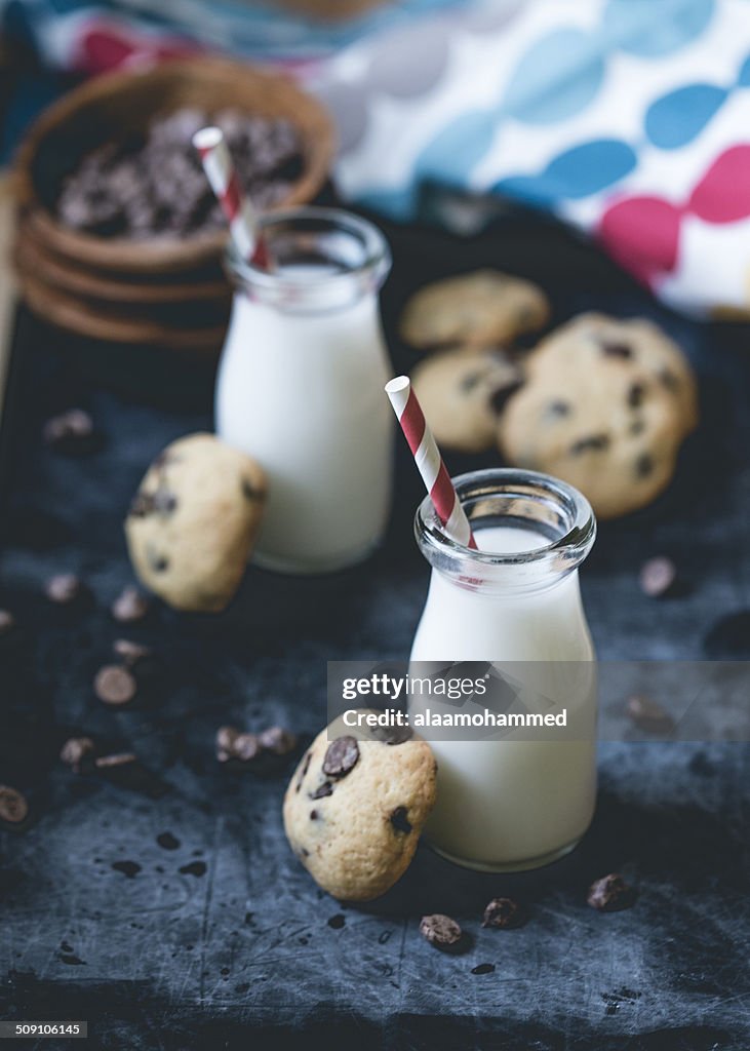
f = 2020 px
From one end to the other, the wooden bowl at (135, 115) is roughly 6 inches.
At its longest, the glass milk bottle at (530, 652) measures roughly 5 inches.
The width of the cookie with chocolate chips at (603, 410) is 3 inches.
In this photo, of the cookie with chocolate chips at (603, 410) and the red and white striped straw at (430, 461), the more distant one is the cookie with chocolate chips.
